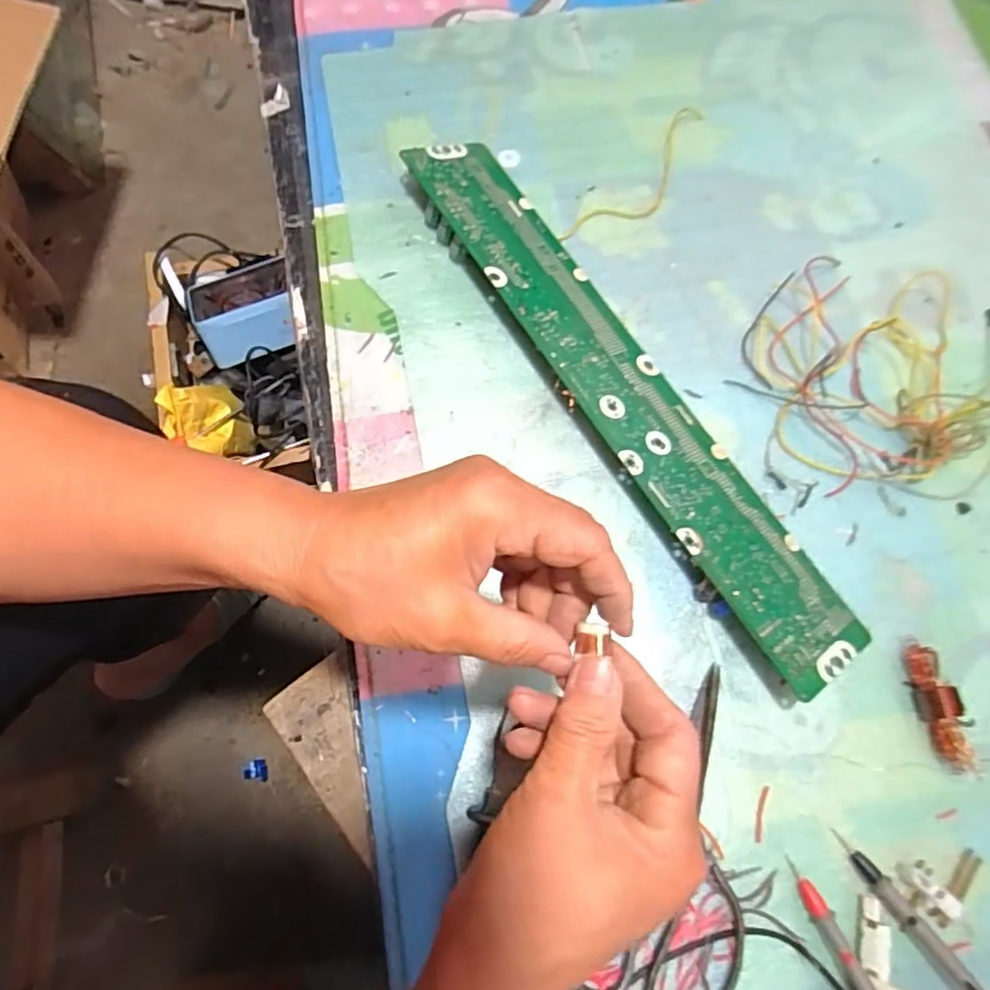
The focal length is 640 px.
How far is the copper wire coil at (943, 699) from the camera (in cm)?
42.2
